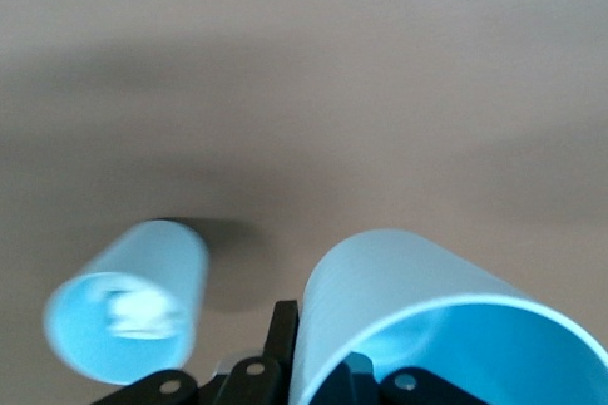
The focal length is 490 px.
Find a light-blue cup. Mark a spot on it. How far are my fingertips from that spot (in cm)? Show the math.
Where the fingertips would meet: pixel (303, 325), depth ~ 16.4 cm
Light-blue cup: pixel (122, 321), depth ~ 26.5 cm
Ahead = object depth - fingertip depth = 26.5 - 16.4 = 10.1 cm
Right of the fingertips ~ -10.6 cm
Down from the fingertips ~ 3.5 cm
Total distance = sqrt(ahead**2 + right**2 + down**2) = sqrt(10.1**2 + (-10.6)**2 + 3.5**2) = 15.1 cm
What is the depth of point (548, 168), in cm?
32.8
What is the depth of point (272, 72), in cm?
30.7
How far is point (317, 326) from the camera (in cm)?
12.3
